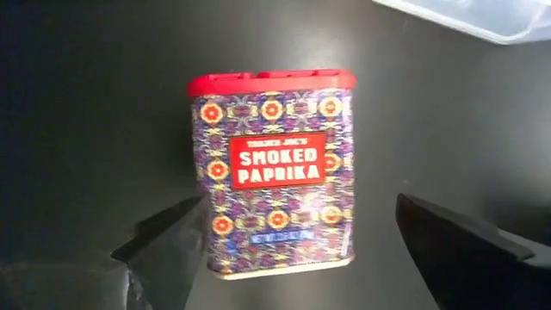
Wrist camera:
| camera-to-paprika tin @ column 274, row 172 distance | 102 mm. |
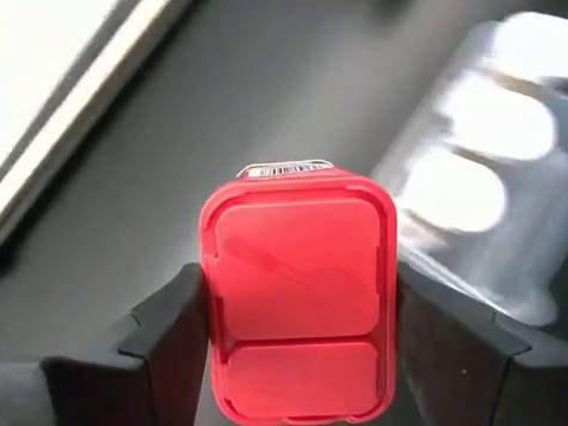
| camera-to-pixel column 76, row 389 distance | 39 mm. |
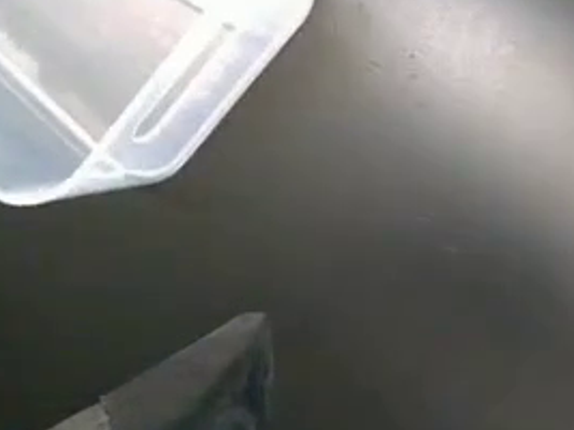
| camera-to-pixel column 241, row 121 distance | 296 mm. |
